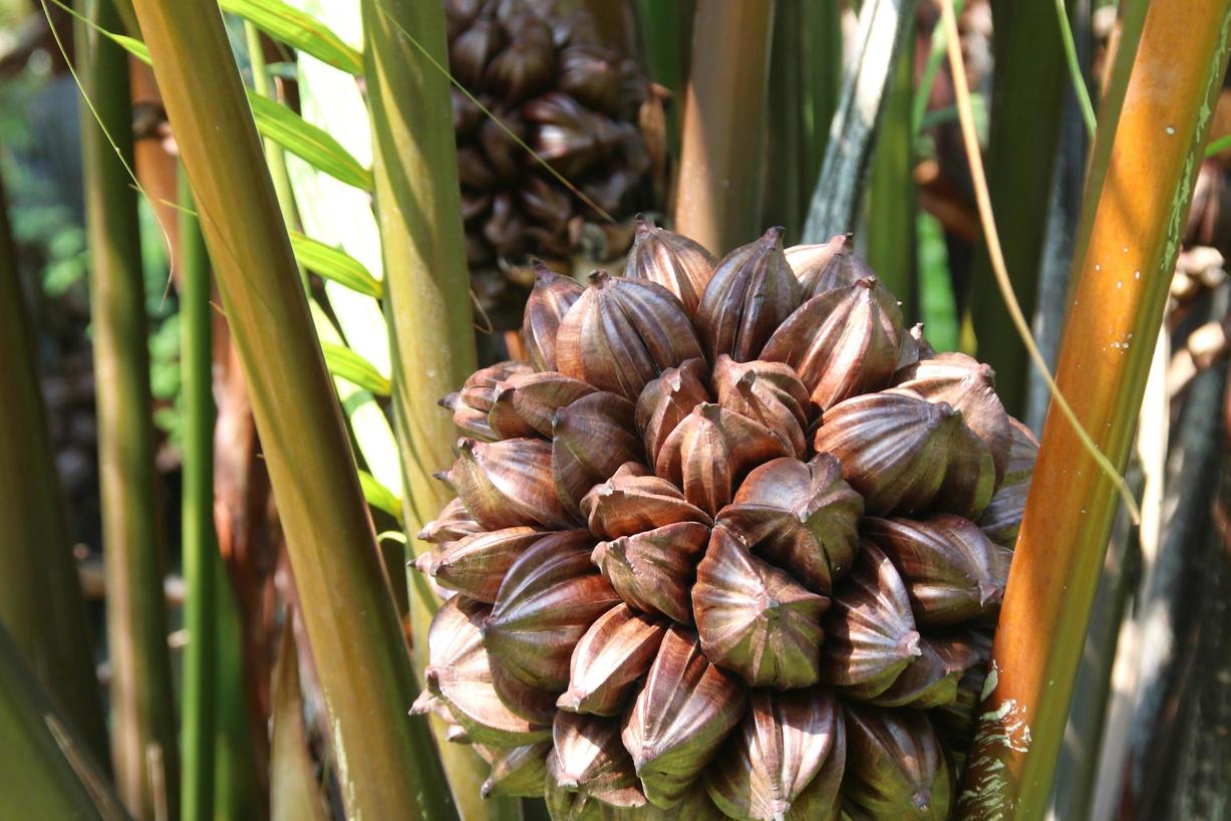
I'd like to know the width of the small green leaf at 307,142. Give it in inches. Use a full sentence.
Answer: The true width of the small green leaf at 307,142 is 0.7 in.
I need to know which is nearer the camera, the green palm stem at 197,552 or the small green leaf at 307,142. Use a full sentence.
Answer: The nearer to the camera, of the green palm stem at 197,552 and the small green leaf at 307,142, is the small green leaf.
In three-dimensional space, how far apart are the green palm stem at 197,552 and the small green leaf at 307,142? Give it in inches. Use a full sentence.
Answer: As the crow flies, the green palm stem at 197,552 to the small green leaf at 307,142 is 14.7 in.
